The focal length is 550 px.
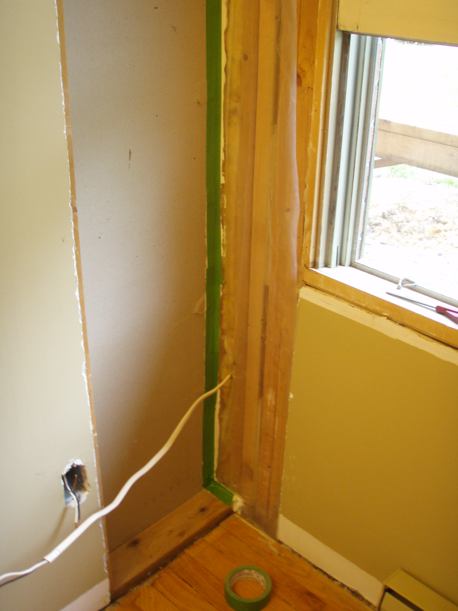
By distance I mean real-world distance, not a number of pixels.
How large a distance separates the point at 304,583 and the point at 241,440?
49cm

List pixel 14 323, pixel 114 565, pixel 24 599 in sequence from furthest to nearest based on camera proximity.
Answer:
pixel 114 565
pixel 24 599
pixel 14 323

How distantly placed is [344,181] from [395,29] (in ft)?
1.32

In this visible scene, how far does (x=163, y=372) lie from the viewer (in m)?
1.74

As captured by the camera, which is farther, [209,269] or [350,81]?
[209,269]

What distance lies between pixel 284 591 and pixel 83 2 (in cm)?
172

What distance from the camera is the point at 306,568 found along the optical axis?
1.79 meters

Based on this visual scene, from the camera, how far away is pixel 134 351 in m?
1.63

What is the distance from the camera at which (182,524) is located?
1925 millimetres

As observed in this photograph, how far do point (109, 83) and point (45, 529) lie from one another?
111cm

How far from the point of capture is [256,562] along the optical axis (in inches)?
71.1

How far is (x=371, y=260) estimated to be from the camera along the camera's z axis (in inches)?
60.8

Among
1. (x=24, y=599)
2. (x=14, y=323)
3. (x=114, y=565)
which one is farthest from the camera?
(x=114, y=565)

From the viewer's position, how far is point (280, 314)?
1.62m

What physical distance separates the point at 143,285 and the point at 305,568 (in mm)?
1059

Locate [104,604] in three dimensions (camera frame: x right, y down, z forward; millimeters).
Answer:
(-371, 889, 1634)

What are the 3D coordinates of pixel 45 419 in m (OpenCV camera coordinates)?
(-0.44, 0.27, 1.31)

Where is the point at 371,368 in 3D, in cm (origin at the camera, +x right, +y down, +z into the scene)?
(37, 16, 144)

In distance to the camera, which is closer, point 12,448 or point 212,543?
point 12,448

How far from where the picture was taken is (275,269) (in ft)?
5.18

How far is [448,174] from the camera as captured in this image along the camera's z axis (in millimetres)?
1286

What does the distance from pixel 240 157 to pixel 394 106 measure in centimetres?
43

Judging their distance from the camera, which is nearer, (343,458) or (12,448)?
(12,448)
